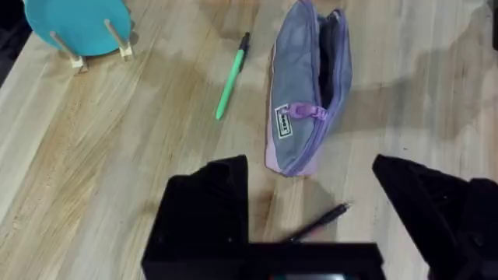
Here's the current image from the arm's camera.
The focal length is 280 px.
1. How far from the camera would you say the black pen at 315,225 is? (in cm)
36.4
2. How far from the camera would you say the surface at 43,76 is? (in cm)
40.2
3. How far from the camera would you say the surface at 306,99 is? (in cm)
31.7
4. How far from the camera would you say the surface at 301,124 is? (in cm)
31.8
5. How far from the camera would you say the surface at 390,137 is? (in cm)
40.8
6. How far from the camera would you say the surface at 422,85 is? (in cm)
43.3
